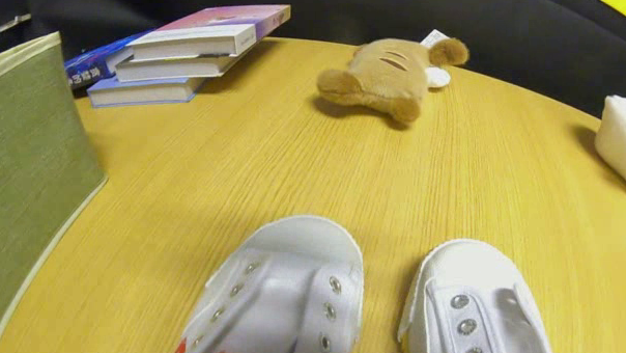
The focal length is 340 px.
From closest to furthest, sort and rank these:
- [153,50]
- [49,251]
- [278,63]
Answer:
[49,251] < [153,50] < [278,63]

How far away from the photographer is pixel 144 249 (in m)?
0.231

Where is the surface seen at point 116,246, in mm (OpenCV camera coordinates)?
(-157, 55, 232)

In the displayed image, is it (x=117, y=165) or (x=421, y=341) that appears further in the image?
(x=117, y=165)

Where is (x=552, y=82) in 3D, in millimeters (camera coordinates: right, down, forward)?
(502, -267, 580)

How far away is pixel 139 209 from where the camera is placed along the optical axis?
266 millimetres

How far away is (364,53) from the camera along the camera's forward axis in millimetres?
399

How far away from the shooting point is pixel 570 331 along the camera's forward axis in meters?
0.173

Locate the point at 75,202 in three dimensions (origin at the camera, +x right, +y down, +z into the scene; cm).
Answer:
(-21.4, 1.4, 25.2)

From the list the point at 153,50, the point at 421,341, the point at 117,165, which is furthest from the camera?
the point at 153,50

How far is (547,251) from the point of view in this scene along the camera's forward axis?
0.234m

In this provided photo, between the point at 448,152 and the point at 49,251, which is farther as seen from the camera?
the point at 448,152

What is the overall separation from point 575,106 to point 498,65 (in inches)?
8.71

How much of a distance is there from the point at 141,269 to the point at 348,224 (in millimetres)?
160

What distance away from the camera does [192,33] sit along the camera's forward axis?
363 millimetres

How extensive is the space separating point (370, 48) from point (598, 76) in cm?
56.7

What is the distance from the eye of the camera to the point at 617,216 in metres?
0.275

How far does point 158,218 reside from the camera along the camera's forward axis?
10.14 inches

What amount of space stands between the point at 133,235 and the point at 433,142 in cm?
30.5

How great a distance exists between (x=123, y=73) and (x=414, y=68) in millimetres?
358

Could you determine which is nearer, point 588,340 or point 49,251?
point 588,340

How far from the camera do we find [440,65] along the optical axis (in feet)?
1.451

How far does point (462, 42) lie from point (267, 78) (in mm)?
405
